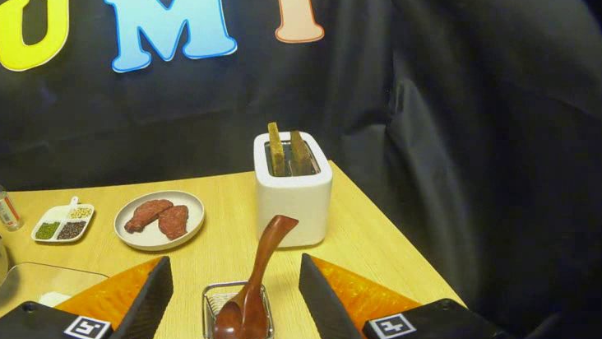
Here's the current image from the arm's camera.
The depth of the spoon at (251, 290) is 0.26 m.
Comparing the point at (374, 188) and the point at (95, 164), the more distant object is the point at (374, 188).
The photo places the point at (225, 228) at a depth of 0.50 m.
Between the point at (122, 176) and the point at (108, 229), the one lying at greater depth is the point at (122, 176).
